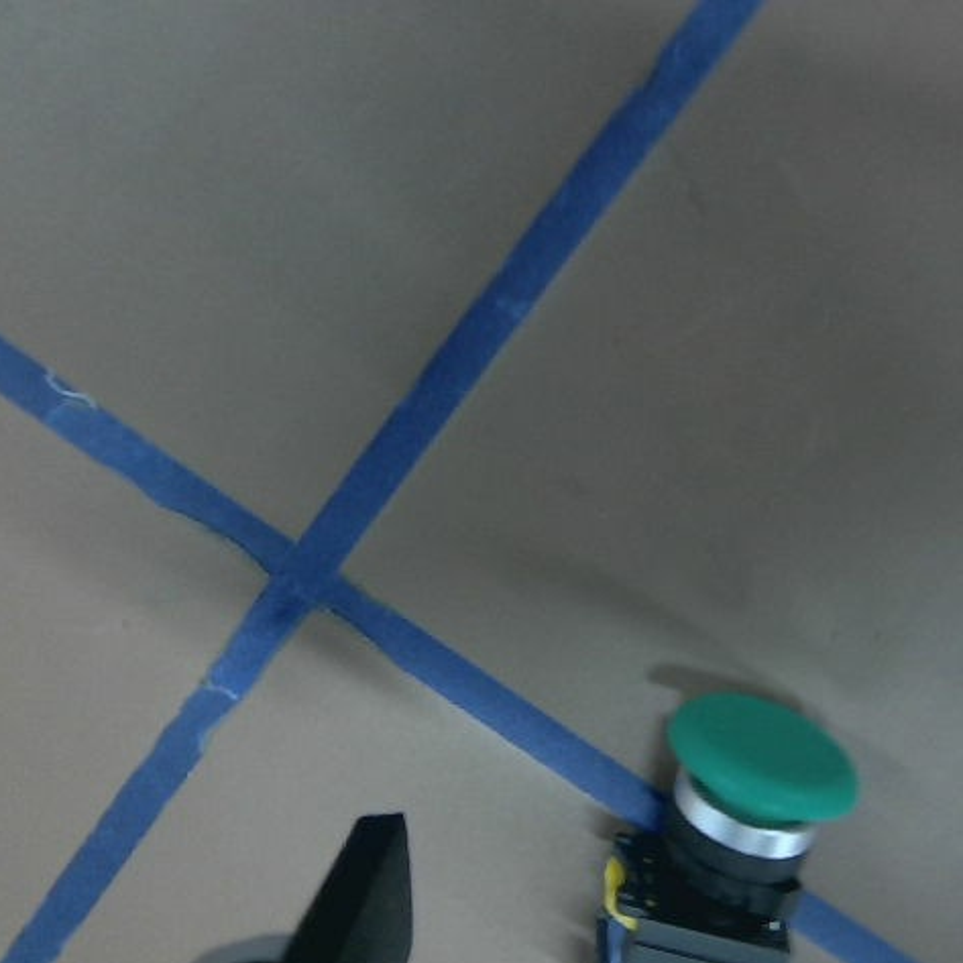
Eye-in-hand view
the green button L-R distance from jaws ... 18 millimeters right
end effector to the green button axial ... 30 millimeters
